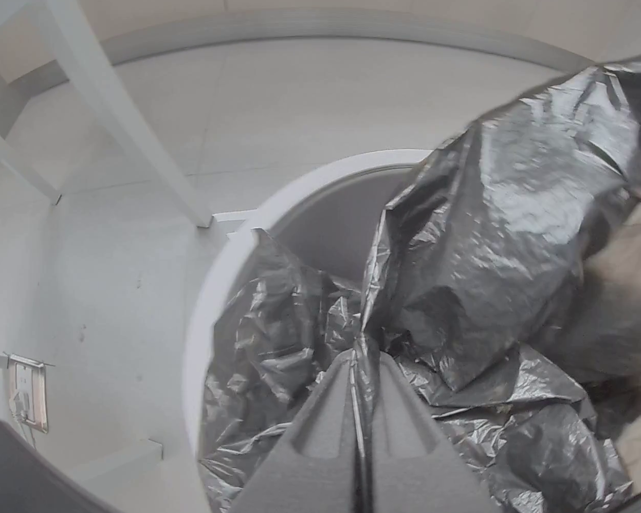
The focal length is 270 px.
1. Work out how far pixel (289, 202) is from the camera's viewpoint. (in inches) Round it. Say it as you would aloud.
five inches
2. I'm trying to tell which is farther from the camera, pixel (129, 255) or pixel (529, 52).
pixel (529, 52)
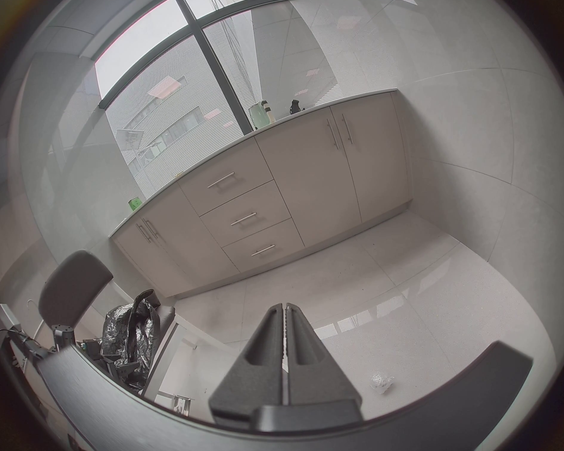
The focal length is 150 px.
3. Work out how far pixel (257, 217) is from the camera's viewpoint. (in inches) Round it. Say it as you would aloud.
thirty-two inches
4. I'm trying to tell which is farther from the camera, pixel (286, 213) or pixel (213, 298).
pixel (213, 298)
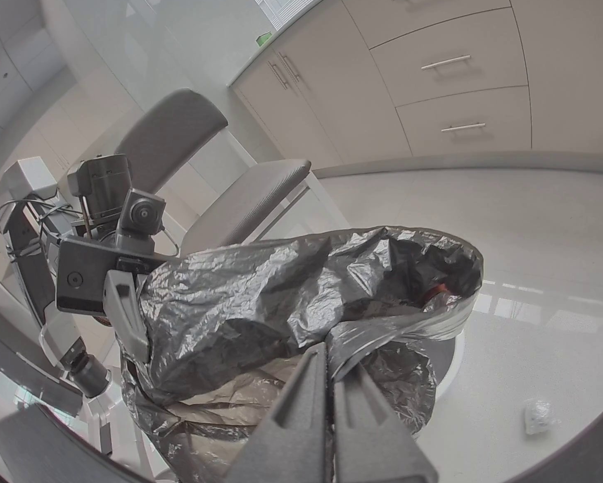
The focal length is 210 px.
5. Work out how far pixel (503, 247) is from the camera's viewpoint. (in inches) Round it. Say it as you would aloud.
eighteen inches
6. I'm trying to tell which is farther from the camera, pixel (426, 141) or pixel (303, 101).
pixel (303, 101)
